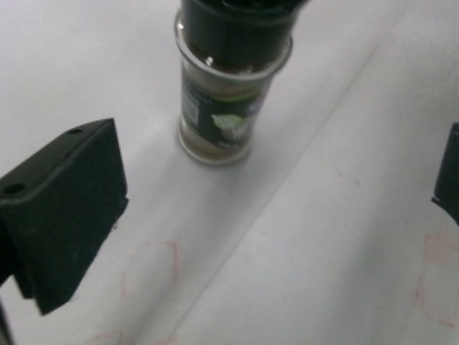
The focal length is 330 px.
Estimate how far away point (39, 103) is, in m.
0.171
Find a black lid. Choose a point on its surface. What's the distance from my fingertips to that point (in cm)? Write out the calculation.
Where the fingertips would meet: pixel (274, 150), depth: about 10.8 cm
Black lid: pixel (240, 15), depth: about 9.0 cm
Ahead = object depth - fingertip depth = 9.0 - 10.8 = -1.8 cm
Right of the fingertips: about -1.0 cm
Down from the fingertips: about -3.6 cm
Distance = sqrt(ahead^2 + right^2 + down^2) = sqrt((-1.8)^2 + (-1.0)^2 + (-3.6)^2) = 4.1 cm
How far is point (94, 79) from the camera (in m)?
0.183
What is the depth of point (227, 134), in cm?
14.8
